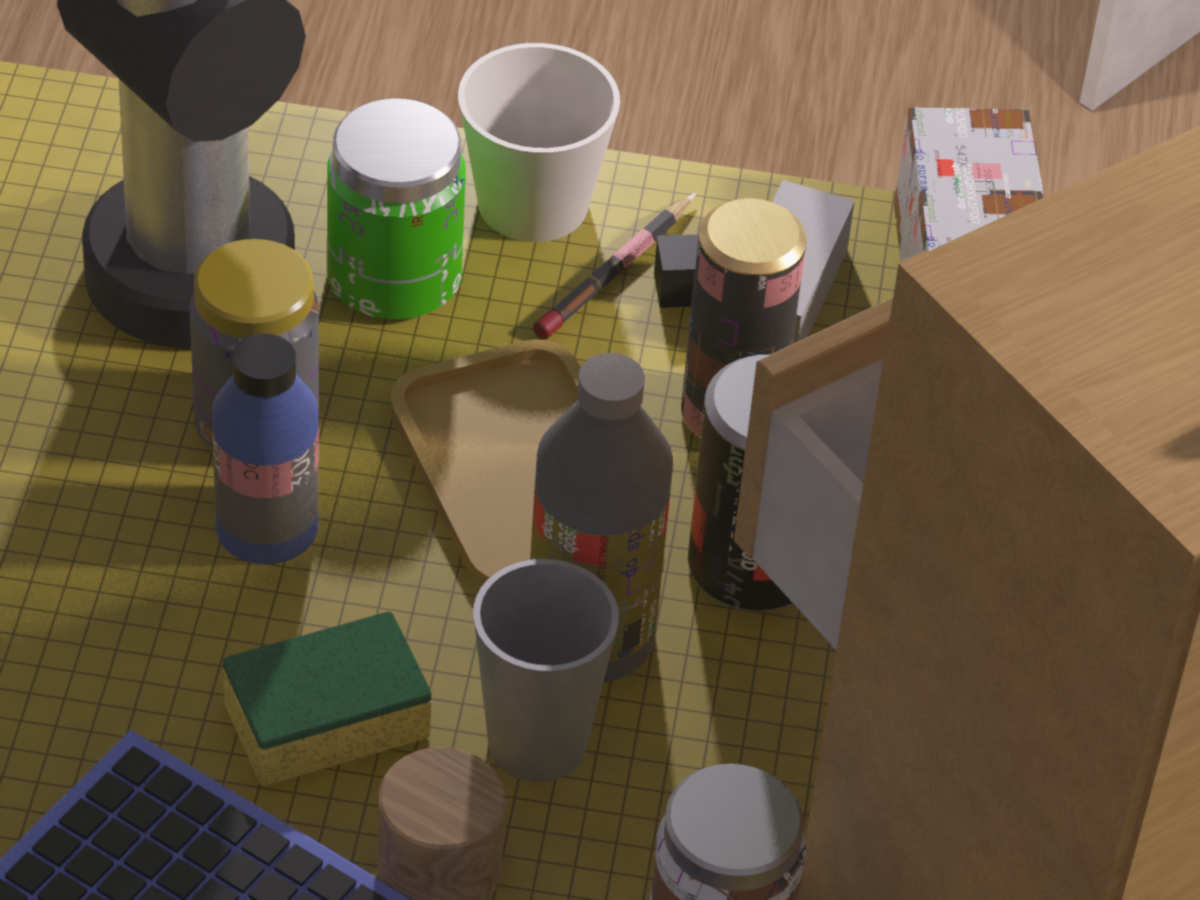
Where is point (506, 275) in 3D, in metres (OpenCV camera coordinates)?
(-0.050, -0.093, 1.997)

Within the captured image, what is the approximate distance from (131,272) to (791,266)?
352 millimetres

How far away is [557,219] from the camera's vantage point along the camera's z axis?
200.3 cm

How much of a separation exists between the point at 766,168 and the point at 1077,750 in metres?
1.714

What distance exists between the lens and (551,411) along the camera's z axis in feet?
6.325

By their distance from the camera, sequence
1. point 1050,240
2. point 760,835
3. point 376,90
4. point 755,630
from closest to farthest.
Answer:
point 1050,240, point 760,835, point 755,630, point 376,90

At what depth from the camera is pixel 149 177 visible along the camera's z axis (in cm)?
189.1

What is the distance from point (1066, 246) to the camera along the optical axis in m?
1.435

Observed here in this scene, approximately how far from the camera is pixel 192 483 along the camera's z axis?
188.5 centimetres

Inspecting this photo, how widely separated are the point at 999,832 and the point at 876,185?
1635mm

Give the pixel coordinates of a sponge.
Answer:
[326, 698]

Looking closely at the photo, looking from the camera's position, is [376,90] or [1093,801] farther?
[376,90]

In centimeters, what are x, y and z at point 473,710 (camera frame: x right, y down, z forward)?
(-6.1, 12.5, 179.6)

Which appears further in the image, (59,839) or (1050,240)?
(59,839)

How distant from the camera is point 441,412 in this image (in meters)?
1.923

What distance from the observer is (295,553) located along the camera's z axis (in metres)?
1.853

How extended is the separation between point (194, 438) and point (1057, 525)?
63.1 centimetres

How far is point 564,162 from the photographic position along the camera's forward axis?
1961 millimetres
